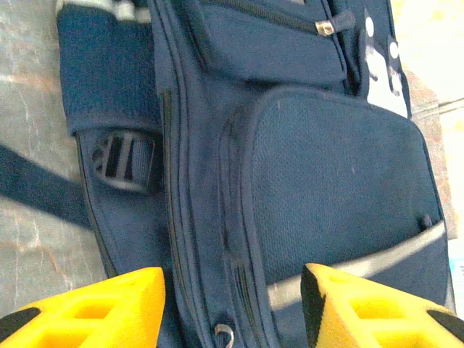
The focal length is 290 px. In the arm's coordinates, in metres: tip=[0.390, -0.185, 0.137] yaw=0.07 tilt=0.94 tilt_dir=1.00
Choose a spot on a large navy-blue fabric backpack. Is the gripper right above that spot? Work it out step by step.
Large navy-blue fabric backpack: at (326, 188)
Going straight down, the gripper lands at: (201, 276)
Error right in the image ~ 0.079 m
Error up in the image ~ 0.042 m
Image right, in the arm's axes = (cos(yaw), sin(yaw)) = (cos(0.07), sin(0.07)) = (0.998, 0.070)
Image up, in the arm's axes = (-sin(yaw), cos(yaw)) = (-0.070, 0.998)
Move = error right * image right + error up * image up = 0.079 * (0.998, 0.070) + 0.042 * (-0.070, 0.998) = (0.076, 0.047) m
Goal = tip + move = (0.390, -0.185) + (0.076, 0.047) = (0.466, -0.138) m
Length of the move = sqrt(0.076**2 + 0.047**2) = 0.089 m
Lined up (within 0.02 m)? 0.089 >= 0.02, so no
